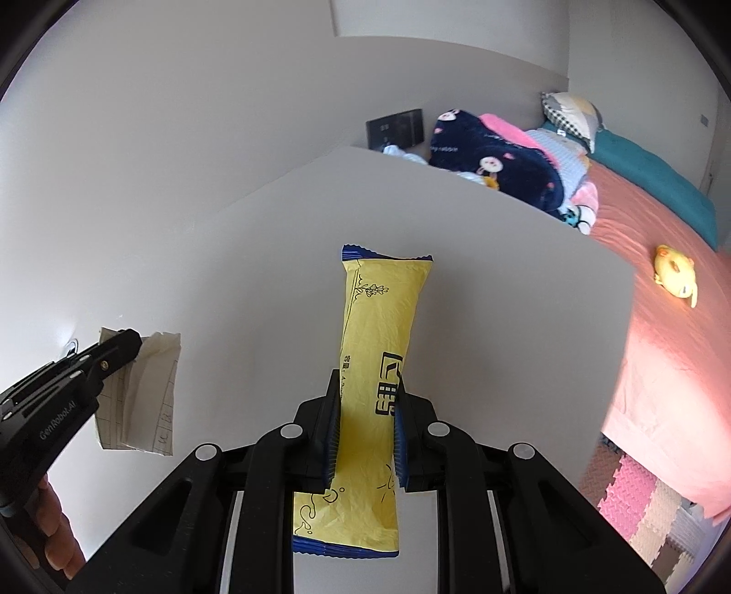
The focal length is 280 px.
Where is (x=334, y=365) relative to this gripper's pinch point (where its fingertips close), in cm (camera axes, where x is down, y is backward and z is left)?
(0.3, -6.2, 2.2)

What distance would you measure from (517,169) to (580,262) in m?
0.286

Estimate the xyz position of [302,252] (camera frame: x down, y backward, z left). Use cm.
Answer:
(-5.5, -27.1, 6.2)

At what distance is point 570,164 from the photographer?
25.65 inches

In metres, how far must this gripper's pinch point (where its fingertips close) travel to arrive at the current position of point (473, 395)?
0.082

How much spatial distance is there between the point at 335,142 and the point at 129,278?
401 mm

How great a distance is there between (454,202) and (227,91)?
13.18 inches

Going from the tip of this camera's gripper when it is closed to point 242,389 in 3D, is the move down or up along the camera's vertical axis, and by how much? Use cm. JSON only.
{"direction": "down", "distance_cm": 2.3}

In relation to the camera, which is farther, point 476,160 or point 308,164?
point 476,160

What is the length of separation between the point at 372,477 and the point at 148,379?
13.5 cm

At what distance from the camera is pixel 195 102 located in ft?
0.773

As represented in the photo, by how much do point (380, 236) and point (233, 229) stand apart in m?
0.190

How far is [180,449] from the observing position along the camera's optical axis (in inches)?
6.08

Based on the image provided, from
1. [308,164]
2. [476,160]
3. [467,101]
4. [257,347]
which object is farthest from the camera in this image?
[467,101]

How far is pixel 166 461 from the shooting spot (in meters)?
0.148

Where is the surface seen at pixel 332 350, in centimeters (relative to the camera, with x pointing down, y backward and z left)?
(3.1, -19.9, 2.3)

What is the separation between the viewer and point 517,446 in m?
0.065

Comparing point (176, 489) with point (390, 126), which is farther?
point (390, 126)

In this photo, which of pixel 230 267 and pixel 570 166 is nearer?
pixel 230 267

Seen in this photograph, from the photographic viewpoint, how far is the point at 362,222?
0.960ft

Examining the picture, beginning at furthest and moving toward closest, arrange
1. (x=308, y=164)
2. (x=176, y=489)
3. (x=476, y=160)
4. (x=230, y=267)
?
(x=476, y=160) → (x=308, y=164) → (x=230, y=267) → (x=176, y=489)

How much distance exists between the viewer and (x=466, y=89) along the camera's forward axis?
1.875ft

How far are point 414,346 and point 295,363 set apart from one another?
8.5cm

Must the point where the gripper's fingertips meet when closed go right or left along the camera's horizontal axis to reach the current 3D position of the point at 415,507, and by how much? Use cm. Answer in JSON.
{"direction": "right", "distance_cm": 2.8}

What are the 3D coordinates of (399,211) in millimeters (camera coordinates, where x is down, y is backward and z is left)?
(-107, -300, -38)

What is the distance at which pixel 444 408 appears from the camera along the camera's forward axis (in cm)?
16.4

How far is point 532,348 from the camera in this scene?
181 millimetres
